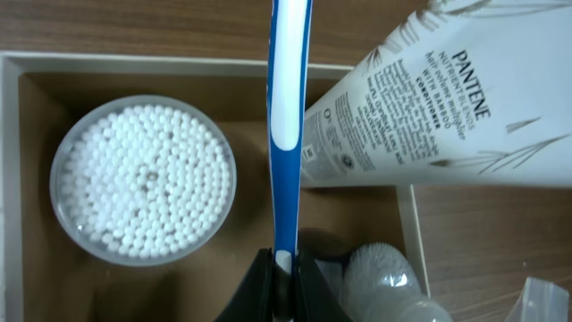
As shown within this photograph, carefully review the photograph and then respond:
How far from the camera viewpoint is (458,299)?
0.298 m

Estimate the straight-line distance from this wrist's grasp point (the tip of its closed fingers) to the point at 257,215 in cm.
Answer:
14.4

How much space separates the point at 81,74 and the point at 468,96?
0.512 feet

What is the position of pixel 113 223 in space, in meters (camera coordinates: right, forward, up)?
(-0.082, 0.136, -0.029)

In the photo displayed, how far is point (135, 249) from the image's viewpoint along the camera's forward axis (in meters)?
0.137

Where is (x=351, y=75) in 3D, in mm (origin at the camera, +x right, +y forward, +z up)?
(29, 131, 39)

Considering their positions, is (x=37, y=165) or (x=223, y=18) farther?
(x=223, y=18)

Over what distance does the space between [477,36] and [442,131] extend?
0.031 m

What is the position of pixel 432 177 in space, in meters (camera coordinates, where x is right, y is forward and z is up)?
(0.057, 0.113, -0.006)

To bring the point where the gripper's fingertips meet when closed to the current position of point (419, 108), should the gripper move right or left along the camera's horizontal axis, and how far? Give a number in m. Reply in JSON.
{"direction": "right", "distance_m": 0.049}

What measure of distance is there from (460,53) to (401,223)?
105mm

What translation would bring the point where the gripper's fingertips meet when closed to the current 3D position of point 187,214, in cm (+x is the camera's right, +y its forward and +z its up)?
(-4.9, 5.1, 0.7)

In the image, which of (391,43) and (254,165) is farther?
(254,165)

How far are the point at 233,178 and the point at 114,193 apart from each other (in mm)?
57

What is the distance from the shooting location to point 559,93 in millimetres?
73

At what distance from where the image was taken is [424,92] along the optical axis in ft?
0.329

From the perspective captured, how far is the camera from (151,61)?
13.2cm

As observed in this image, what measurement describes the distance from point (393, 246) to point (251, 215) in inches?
4.39

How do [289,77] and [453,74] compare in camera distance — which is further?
[453,74]

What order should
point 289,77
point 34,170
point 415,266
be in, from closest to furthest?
point 289,77, point 34,170, point 415,266

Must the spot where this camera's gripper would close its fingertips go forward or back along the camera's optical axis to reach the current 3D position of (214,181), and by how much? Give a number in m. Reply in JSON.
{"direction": "forward", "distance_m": 0.058}

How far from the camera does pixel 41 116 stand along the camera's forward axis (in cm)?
13.4

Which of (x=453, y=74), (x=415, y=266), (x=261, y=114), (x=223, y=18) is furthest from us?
(x=223, y=18)

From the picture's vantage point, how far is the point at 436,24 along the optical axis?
0.301 feet

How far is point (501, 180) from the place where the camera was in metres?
0.093

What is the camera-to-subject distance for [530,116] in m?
0.079

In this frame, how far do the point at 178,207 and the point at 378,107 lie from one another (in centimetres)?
10.6
